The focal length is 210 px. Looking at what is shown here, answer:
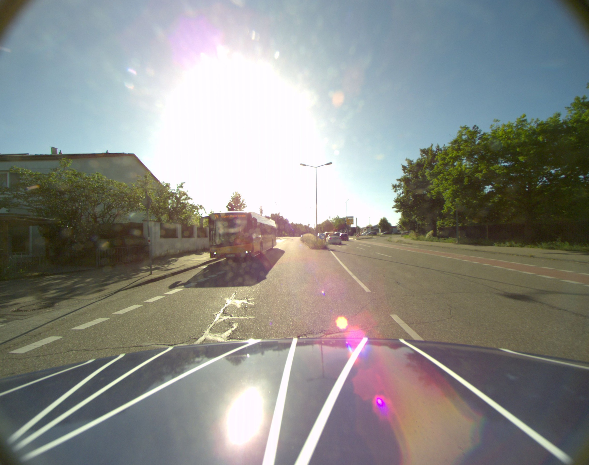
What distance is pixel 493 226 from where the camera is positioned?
71.3 ft

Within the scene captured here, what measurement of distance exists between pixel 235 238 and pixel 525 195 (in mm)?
23547

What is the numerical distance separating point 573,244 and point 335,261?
17.6 m

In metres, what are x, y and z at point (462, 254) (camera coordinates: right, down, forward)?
(11.81, 1.37, 14.62)

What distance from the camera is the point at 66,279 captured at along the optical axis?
25.9 feet

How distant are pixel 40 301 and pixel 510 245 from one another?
27420 mm

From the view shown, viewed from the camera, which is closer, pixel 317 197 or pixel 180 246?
pixel 180 246

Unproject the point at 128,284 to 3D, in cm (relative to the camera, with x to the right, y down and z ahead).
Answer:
(-571, 170, 705)

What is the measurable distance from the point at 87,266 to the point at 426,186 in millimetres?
32238

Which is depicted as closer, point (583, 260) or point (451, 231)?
point (583, 260)

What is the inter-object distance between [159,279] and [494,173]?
23.1 m

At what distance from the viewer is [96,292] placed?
624cm

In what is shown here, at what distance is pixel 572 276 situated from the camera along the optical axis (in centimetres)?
744

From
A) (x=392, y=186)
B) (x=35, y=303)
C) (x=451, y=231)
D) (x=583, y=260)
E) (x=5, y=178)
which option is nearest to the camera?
(x=35, y=303)

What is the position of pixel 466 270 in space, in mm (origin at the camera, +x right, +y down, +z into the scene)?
(7143, 1480, 8664)

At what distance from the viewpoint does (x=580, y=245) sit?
46.2 feet

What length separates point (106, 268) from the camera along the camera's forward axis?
9656 millimetres

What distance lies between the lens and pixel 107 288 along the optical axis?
6.69 meters

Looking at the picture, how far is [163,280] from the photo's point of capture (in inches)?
312

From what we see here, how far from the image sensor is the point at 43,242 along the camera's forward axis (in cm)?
1116

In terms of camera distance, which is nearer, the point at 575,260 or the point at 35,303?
the point at 35,303

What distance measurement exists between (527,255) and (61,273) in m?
24.5

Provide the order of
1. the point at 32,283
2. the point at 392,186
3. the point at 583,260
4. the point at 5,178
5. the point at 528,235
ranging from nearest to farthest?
the point at 32,283 → the point at 583,260 → the point at 5,178 → the point at 528,235 → the point at 392,186
